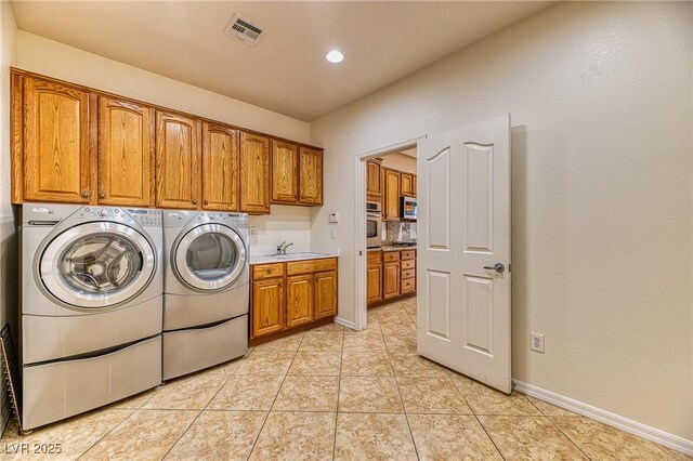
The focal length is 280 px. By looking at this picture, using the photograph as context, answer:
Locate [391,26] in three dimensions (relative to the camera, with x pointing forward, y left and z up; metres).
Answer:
(2.01, -0.33, 1.48)

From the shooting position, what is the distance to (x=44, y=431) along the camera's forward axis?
164 cm

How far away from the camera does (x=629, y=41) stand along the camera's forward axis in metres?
1.58

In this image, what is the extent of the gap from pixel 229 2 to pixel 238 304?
2288 millimetres

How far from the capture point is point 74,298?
1.72m

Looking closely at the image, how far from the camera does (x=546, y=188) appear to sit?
1.88m

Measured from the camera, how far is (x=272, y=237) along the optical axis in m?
3.51

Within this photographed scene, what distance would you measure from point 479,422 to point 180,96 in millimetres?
3695

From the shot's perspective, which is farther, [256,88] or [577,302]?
[256,88]

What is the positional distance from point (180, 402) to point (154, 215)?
4.37 ft

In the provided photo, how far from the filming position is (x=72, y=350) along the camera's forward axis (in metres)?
1.72

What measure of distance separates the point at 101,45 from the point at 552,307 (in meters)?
3.92

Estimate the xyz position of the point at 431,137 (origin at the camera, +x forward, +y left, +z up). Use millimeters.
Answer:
(2400, -735, 801)

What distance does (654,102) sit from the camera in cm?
151

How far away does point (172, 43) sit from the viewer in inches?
86.6

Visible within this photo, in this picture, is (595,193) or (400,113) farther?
(400,113)

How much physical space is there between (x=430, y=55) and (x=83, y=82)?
290cm

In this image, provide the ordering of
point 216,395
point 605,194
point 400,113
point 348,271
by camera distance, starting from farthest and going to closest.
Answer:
point 348,271, point 400,113, point 216,395, point 605,194

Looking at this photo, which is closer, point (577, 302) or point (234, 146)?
point (577, 302)

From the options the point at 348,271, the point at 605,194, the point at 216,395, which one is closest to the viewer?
the point at 605,194

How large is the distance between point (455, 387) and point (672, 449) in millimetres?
1094

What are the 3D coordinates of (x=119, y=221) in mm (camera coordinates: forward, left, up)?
(1885, 1540, 62)

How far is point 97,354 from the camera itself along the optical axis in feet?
5.97
